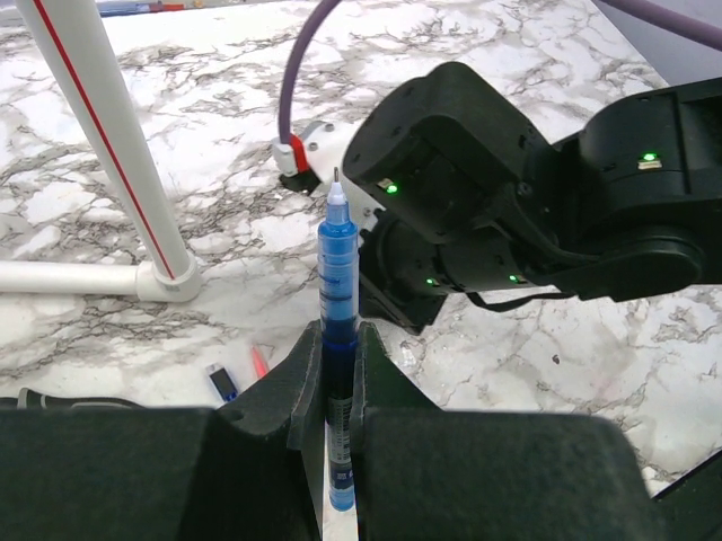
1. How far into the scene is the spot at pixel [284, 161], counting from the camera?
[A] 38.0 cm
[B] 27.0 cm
B
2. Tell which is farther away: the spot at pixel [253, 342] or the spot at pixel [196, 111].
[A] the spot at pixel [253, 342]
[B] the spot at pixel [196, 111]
B
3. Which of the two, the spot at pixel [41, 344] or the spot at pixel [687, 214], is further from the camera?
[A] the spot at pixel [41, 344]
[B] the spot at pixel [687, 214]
A
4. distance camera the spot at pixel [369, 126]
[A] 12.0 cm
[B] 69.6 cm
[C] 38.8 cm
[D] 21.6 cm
D
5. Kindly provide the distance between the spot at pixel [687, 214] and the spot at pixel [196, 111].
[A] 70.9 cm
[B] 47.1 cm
B
